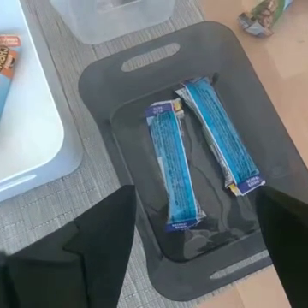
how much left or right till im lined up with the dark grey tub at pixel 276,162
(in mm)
right: 86 mm
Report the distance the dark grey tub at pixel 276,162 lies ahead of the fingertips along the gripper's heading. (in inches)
5.0 in
